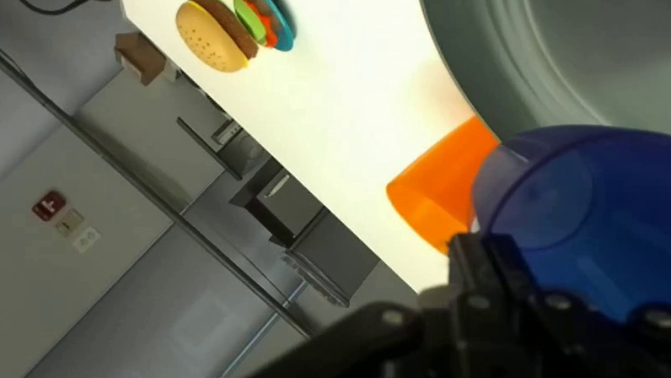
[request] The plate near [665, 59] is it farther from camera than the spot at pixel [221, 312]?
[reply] No
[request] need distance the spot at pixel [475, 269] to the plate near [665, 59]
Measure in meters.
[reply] About 0.16 m
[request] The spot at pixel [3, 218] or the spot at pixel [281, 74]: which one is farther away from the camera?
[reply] The spot at pixel [3, 218]
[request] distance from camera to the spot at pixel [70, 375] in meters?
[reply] About 3.03 m
